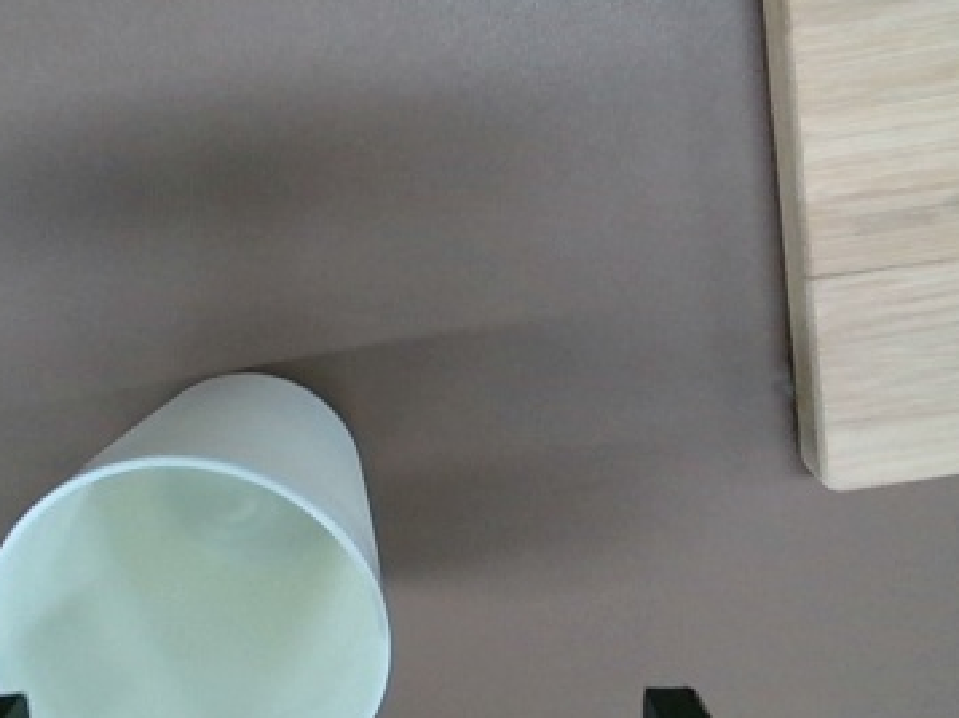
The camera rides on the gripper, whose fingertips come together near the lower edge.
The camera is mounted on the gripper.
Prompt: With a tolerance of 1.1 in, is the gripper pointed at the white cup?
(A) Yes
(B) No
Response: (B)

Prompt: Advance the TCP 8 in along its approach direction: would it remain short of the white cup?
(A) Yes
(B) No
Response: (B)

